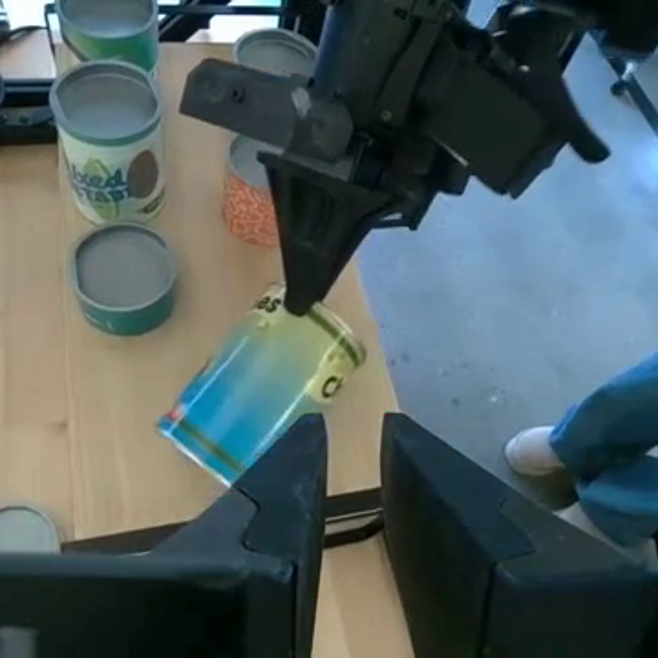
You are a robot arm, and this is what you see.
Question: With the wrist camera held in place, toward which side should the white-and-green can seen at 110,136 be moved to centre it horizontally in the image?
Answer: Right.

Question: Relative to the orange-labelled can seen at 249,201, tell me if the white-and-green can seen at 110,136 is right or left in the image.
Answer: Left.

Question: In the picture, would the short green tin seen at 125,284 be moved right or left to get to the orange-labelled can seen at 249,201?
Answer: Right.

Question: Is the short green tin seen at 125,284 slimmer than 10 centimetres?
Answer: Yes.

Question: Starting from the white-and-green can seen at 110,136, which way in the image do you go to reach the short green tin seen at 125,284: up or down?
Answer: Down.

